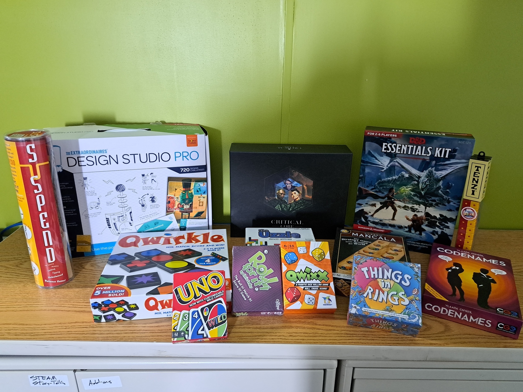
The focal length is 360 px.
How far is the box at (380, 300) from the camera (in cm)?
68.0
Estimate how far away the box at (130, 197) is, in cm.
92.8
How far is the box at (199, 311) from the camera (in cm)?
65.3
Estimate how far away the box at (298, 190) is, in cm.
99.5
